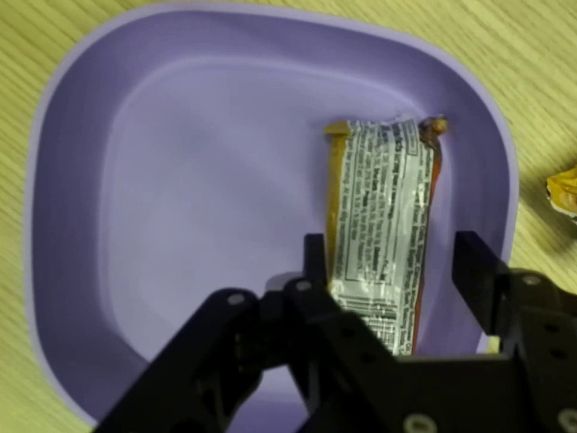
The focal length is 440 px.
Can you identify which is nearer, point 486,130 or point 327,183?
point 486,130

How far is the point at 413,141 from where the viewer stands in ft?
0.532

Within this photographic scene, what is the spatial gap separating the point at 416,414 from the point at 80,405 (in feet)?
0.543

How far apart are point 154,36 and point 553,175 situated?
17.5 cm

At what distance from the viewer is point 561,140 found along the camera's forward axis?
184 mm

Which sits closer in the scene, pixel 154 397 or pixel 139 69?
pixel 154 397

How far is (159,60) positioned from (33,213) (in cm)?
7.7

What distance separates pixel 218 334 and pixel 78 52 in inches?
4.54

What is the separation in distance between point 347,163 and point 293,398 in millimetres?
120

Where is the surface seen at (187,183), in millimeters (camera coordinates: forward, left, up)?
(196, 45, 15)

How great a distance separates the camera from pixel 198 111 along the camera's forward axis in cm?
18.9

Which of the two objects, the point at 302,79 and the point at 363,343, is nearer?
the point at 363,343

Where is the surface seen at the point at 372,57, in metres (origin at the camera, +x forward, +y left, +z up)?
(0.167, -0.033, 0.061)

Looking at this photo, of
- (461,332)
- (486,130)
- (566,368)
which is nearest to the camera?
(566,368)

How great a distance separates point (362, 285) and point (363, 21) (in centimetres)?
10.8

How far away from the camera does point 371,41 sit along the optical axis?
0.510ft

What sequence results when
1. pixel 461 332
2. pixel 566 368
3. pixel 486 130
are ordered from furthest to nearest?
pixel 461 332
pixel 486 130
pixel 566 368

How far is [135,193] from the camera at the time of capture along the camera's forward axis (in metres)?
0.198

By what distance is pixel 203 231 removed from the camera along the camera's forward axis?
7.90 inches

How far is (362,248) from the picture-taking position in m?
0.167

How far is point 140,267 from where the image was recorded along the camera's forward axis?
0.674 ft

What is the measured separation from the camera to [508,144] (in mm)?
156

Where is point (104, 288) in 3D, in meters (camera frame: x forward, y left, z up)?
(0.207, 0.084, -0.033)
